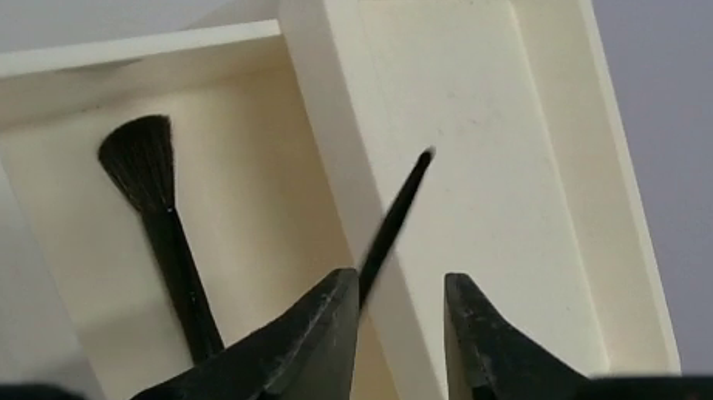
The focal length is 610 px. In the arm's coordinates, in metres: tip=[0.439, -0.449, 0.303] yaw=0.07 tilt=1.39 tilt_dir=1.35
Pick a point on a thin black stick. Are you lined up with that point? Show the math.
Thin black stick: at (395, 210)
Where the gripper would land if lowered straight down: (136, 321)
Error right in the picture: about 0.037 m
Error up in the picture: about 0.037 m
Picture right, in the arm's axes = (cos(yaw), sin(yaw)) = (cos(0.07), sin(0.07)) = (0.998, 0.070)
Picture up, in the arm's axes = (-sin(yaw), cos(yaw)) = (-0.070, 0.998)
Move = error right * picture right + error up * picture up = 0.037 * (0.998, 0.070) + 0.037 * (-0.070, 0.998) = (0.034, 0.040) m
New position = tip + move = (0.439, -0.449) + (0.034, 0.040) = (0.473, -0.409) m
Length of the move = sqrt(0.034^2 + 0.040^2) = 0.052 m
Lined up (within 0.02 m)? 0.052 >= 0.02, so no
